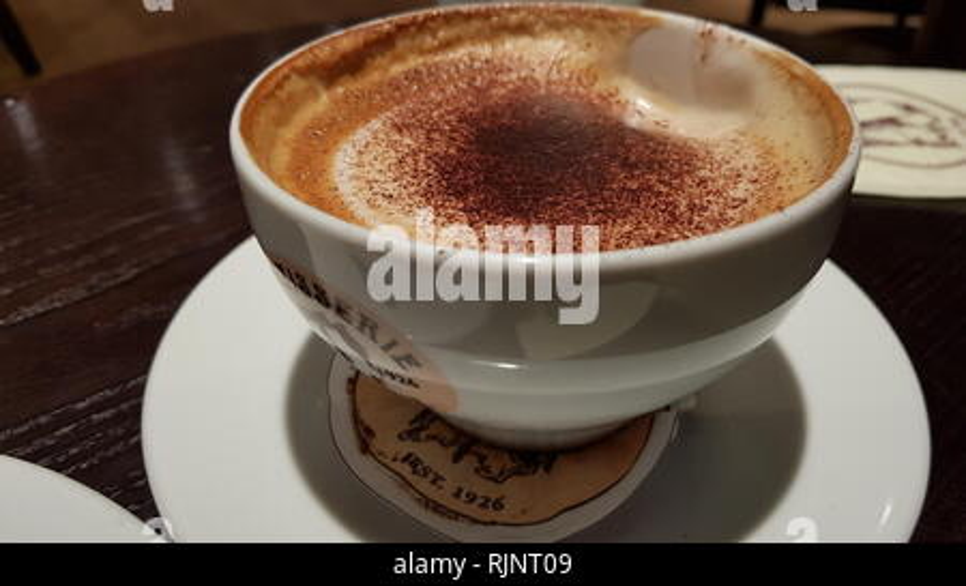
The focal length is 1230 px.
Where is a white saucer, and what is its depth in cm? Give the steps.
Pixel: (709, 486)
Edge pixels: (149, 421), (928, 441)
Apparent span = √((928 − 149)² + (441 − 421)²) = 779 px
True span ≈ 16.3 cm
Distance = focal length × true span ÷ apparent span = 1230 × 16.3 ÷ 779 = 25.7 cm
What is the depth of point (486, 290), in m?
0.208
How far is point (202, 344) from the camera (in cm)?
28.1
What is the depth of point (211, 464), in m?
0.248
